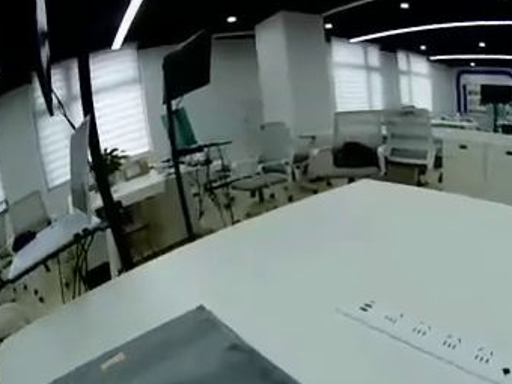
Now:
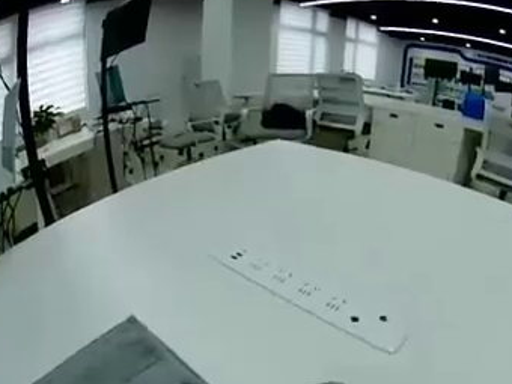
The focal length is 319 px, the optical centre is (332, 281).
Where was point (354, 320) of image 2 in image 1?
[506, 372]
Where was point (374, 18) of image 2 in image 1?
[423, 48]
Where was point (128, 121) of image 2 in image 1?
[198, 163]
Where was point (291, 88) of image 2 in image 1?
[356, 125]
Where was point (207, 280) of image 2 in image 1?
[339, 336]
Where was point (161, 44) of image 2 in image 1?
[218, 88]
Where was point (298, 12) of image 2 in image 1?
[350, 49]
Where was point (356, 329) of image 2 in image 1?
[509, 381]
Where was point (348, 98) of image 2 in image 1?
[416, 133]
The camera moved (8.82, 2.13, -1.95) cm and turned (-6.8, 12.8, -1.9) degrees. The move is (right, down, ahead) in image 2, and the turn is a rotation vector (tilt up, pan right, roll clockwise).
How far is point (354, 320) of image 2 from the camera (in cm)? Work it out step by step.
In image 1: (506, 372)
Lens distortion: too large to triangulate
Estimated depth ≈ 36.3 cm
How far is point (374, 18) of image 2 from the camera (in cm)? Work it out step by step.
In image 1: (423, 48)
Lens distortion: too large to triangulate
Estimated depth ≈ 523.8 cm
